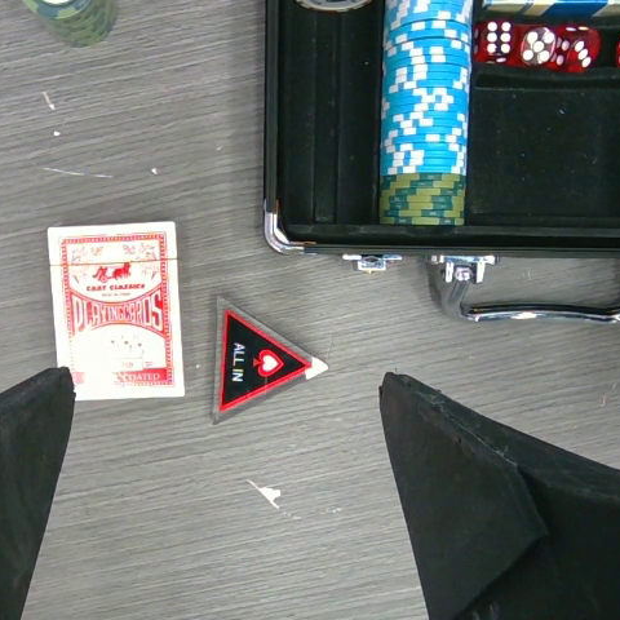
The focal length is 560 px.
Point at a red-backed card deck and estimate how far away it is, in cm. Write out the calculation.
Pixel: (111, 261)
Edges: (111, 225), (120, 398)
Apparent size = sqrt((120 - 111)**2 + (398 - 225)**2) = 173 px
Real size ~ 8.9 cm
Distance = focal length * real size / apparent size = 560 * 8.9 / 173 = 28.8 cm
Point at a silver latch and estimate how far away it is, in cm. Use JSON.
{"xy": [370, 264], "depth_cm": 27.1}
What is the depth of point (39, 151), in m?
0.299
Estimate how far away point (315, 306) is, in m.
0.305
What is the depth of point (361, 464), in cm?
31.2
